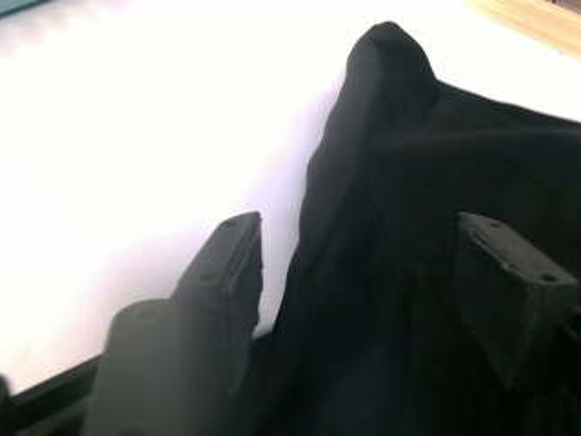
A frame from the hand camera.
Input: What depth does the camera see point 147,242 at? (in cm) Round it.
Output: 14
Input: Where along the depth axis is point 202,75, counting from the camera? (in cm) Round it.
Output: 20
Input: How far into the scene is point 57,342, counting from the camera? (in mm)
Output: 126
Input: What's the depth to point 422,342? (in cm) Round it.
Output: 11
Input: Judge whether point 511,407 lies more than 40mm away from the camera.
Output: yes
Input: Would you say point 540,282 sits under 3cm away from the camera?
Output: no
